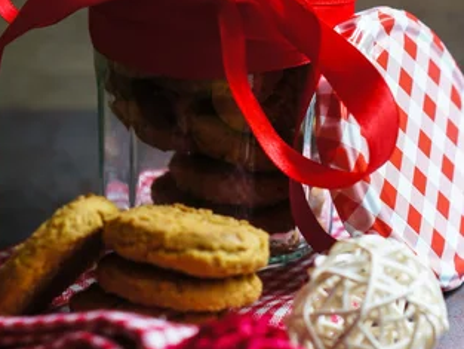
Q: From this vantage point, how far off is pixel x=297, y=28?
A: 0.726 m
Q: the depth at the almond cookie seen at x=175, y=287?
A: 0.678 m
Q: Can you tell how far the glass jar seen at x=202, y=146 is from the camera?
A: 0.758 m
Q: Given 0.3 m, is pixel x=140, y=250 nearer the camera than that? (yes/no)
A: no
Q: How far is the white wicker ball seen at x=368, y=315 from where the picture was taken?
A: 0.655 m
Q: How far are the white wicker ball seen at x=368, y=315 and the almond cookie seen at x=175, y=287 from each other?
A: 0.073 m
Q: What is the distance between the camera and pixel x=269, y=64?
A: 0.749 m
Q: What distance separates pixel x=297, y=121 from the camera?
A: 0.775 m
